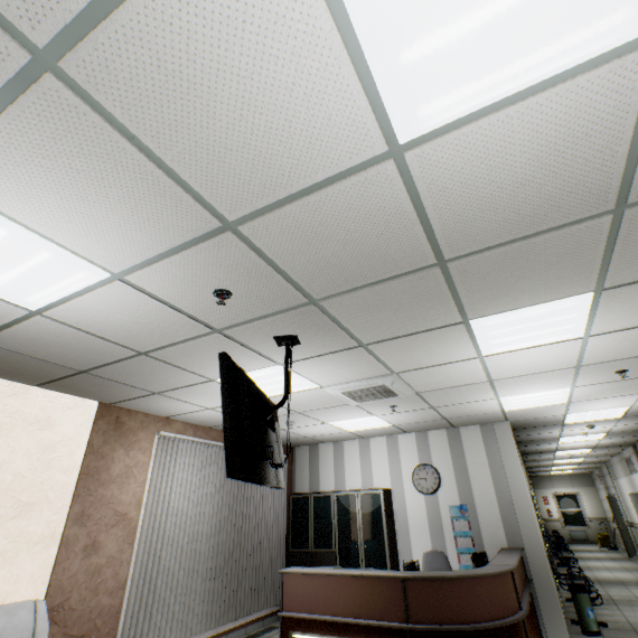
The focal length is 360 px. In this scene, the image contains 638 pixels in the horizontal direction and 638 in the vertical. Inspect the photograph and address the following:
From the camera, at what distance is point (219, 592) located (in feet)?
19.9

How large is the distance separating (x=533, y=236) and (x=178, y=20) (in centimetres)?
216

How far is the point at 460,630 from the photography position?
12.3ft

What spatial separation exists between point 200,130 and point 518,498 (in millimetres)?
7639

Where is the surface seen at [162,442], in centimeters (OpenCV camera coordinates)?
(-251, 198, 585)

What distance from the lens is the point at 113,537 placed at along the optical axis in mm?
4931

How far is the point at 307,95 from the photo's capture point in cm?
142

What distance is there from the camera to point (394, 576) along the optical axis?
159 inches

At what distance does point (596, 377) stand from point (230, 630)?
23.1ft

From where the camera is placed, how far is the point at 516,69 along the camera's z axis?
4.41ft

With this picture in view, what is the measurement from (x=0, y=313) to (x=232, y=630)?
21.0 feet

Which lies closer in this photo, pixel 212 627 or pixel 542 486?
pixel 212 627

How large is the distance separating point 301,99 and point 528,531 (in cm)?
763

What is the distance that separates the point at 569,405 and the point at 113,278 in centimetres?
700

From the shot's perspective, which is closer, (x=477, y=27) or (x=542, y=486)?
(x=477, y=27)

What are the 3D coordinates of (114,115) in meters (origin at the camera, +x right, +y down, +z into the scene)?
(-0.85, -0.85, 1.47)

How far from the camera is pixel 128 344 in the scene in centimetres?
346

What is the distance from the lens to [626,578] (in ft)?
32.9

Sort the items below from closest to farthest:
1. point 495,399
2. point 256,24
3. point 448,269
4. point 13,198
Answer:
1. point 256,24
2. point 13,198
3. point 448,269
4. point 495,399

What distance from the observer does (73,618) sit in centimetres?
433

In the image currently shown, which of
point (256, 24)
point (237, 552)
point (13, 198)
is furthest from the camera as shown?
point (237, 552)

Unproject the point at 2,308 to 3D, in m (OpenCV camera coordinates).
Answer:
(-2.47, -0.09, 2.82)

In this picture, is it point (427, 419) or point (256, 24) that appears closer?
point (256, 24)
